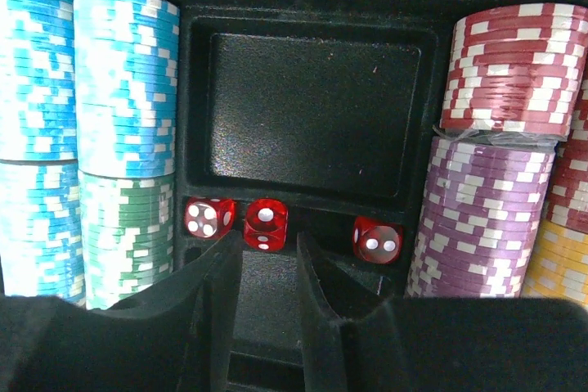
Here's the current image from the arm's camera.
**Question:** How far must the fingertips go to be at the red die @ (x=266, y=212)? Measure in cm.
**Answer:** 1.3 centimeters

